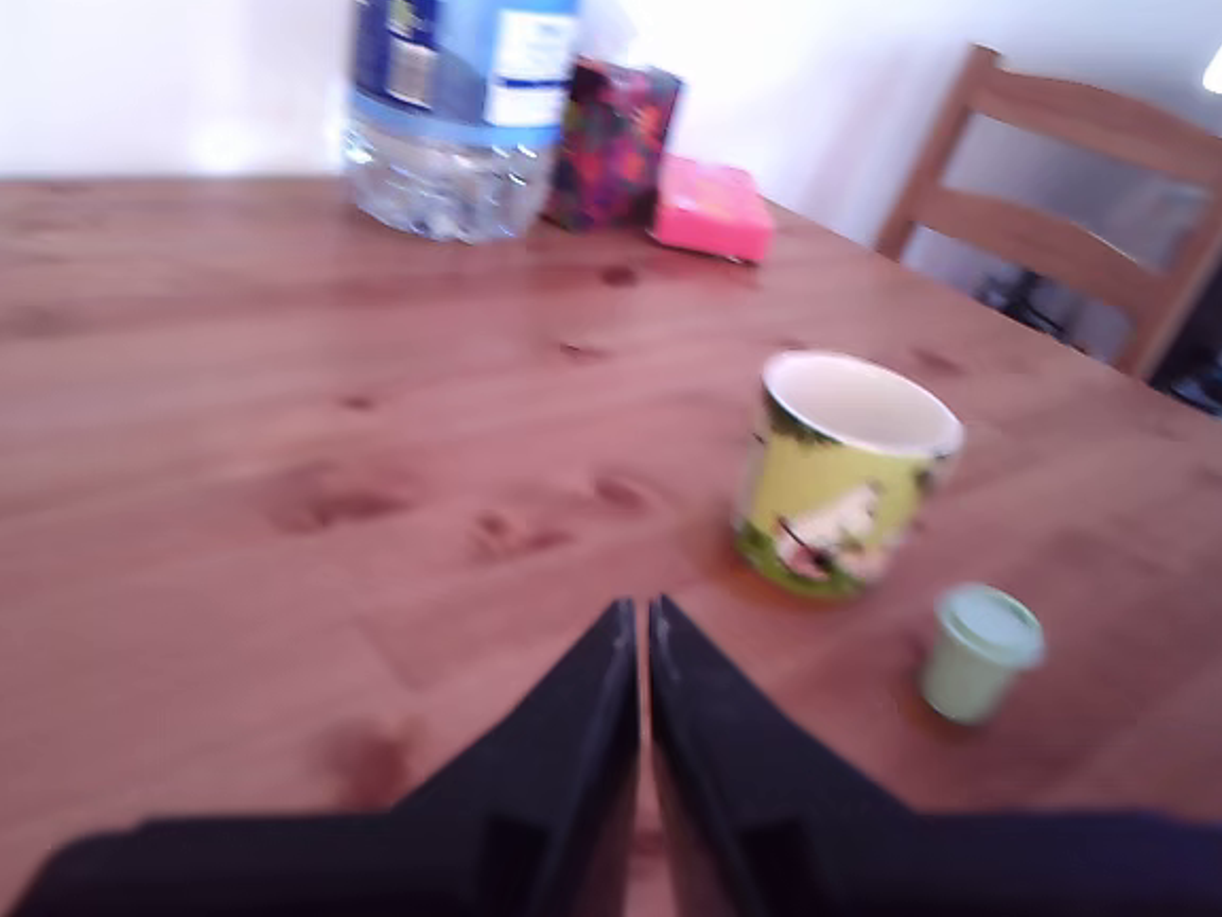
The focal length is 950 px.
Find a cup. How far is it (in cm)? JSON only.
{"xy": [856, 444], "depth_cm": 36.8}
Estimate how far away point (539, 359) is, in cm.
55.6
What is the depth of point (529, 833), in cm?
6.1
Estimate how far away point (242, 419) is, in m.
0.442
